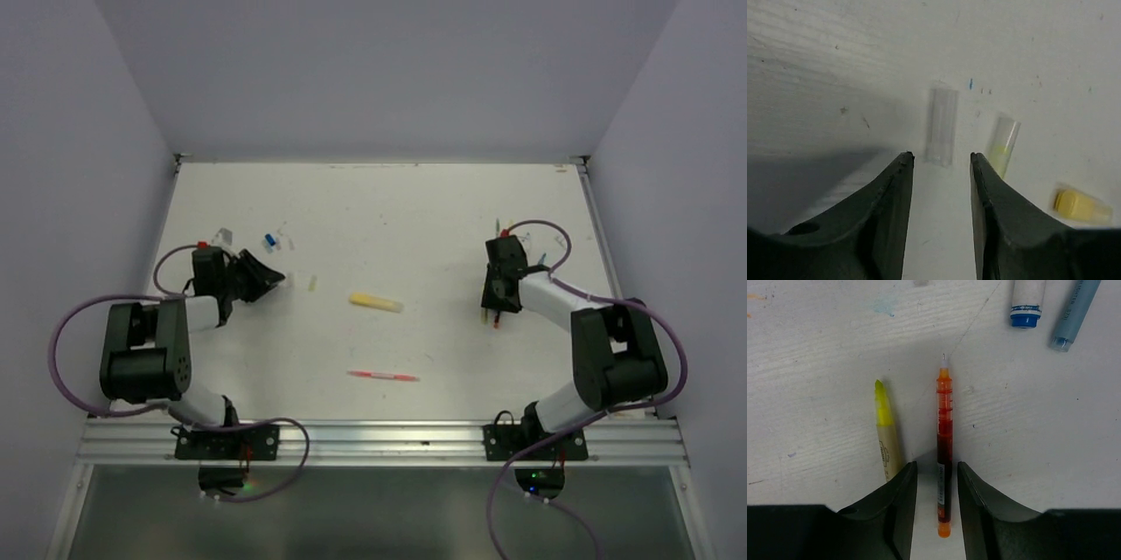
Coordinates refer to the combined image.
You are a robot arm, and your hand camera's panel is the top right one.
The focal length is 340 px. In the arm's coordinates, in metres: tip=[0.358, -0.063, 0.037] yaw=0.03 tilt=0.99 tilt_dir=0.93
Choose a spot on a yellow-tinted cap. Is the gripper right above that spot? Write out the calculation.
Yellow-tinted cap: at (1000, 145)
Spot straight below the gripper: (909, 146)
Offset right in the picture: about 0.074 m
Offset up in the picture: about -0.013 m
Picture right, in the arm's axes = (cos(yaw), sin(yaw)) = (cos(0.03), sin(0.03)) = (1.000, 0.030)
Picture up, in the arm's axes = (-sin(yaw), cos(yaw)) = (-0.030, 1.000)
Move = offset right * picture right + offset up * picture up = 0.074 * (1.000, 0.030) + (-0.013) * (-0.030, 1.000) = (0.074, -0.011) m
Goal = tip + move = (0.358, -0.063) + (0.074, -0.011) = (0.432, -0.074) m
Distance to move = sqrt(0.074^2 + (-0.011)^2) = 0.075 m
Lined up (within 0.02 m)? 0.075 >= 0.02, so no
